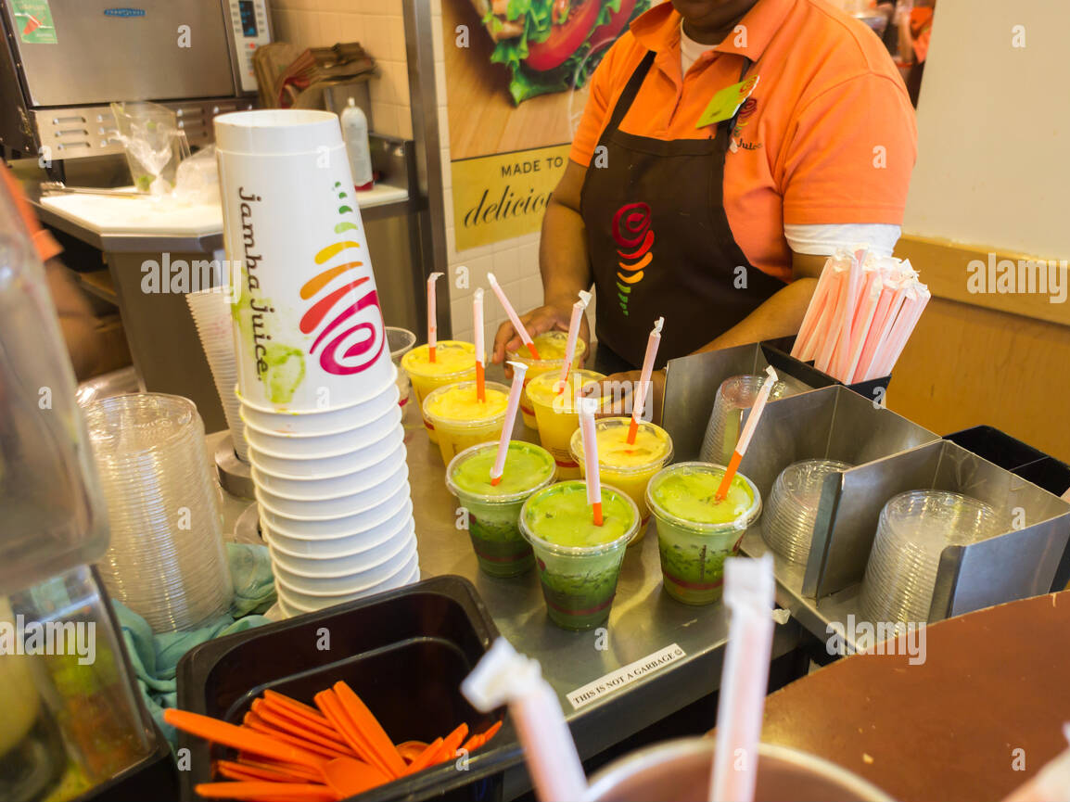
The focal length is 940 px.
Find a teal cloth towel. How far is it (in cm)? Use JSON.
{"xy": [176, 644], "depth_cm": 61.4}
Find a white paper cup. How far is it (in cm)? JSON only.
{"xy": [298, 264], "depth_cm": 52.5}
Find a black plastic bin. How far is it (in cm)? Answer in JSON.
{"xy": [376, 667], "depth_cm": 58.7}
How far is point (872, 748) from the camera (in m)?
0.40
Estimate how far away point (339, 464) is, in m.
0.57
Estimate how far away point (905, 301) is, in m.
0.74
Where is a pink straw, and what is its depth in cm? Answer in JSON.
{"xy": [744, 679], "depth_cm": 27.5}
